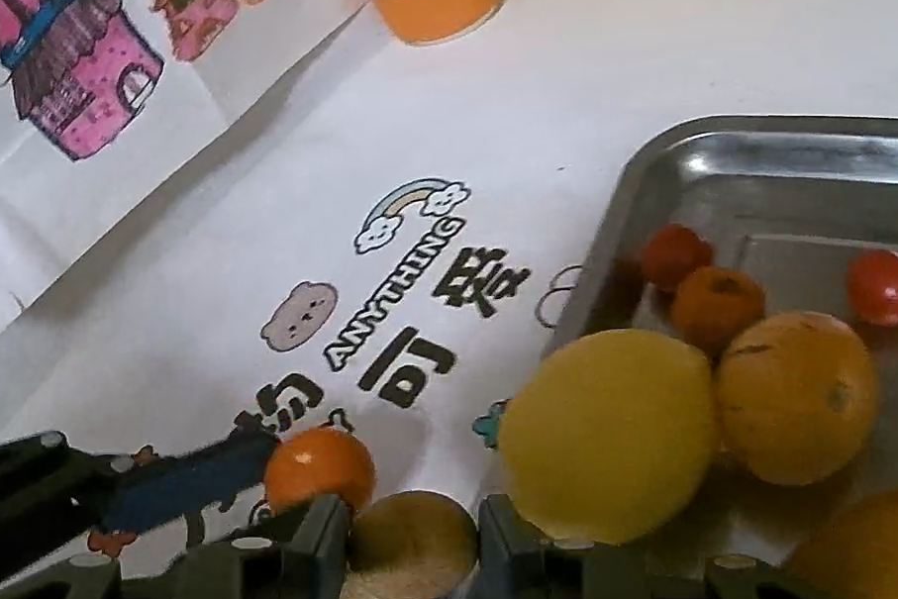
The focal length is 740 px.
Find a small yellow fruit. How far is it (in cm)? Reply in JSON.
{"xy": [610, 434], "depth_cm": 17.4}
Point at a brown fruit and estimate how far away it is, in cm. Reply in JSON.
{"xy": [797, 380], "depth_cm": 16.5}
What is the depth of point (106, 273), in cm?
39.8
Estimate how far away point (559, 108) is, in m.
0.34
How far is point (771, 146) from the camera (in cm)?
25.7
